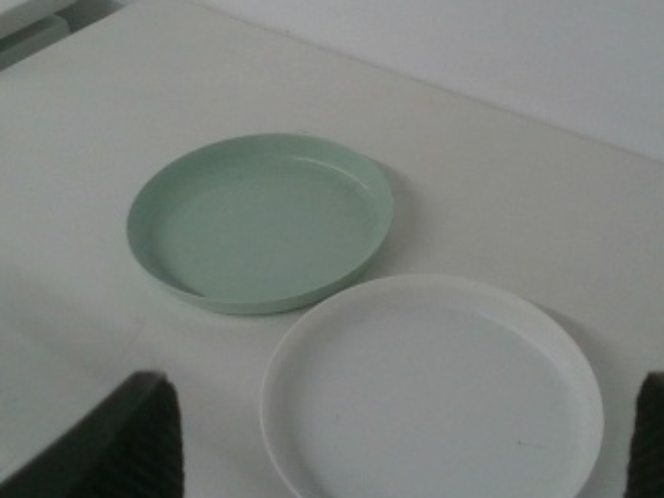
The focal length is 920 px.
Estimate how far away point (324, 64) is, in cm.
82.5
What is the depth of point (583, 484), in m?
0.47
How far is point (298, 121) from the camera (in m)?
0.76
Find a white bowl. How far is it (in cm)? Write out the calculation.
Position in the image: (435, 412)
Edges: (261, 415), (603, 415)
Apparent span = 603 − 261 = 342 px
Physical span ≈ 18.5 cm
Depth = focal length × physical span ÷ apparent span = 920 × 18.5 ÷ 342 = 49.8 cm
